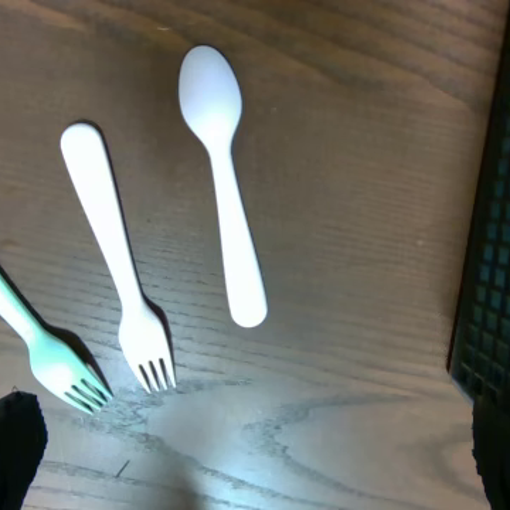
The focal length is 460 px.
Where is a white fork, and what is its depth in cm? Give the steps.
Location: (142, 332)
Endpoints: (73, 125), (159, 389)
Apparent size = √((159 − 73)² + (389 − 125)²) = 278 px
Physical size ≈ 16.0 cm
Distance = focal length × physical size / apparent size = 460 × 16.0 / 278 = 26.5 cm
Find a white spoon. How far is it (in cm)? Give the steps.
Location: (208, 85)
Endpoints: (197, 47), (263, 318)
Apparent size = √((263 − 197)² + (318 − 47)²) = 279 px
Physical size ≈ 15.9 cm
Distance = focal length × physical size / apparent size = 460 × 15.9 / 279 = 26.2 cm
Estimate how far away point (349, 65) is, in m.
0.26
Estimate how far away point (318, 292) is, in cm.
28.2
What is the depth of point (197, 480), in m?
0.29
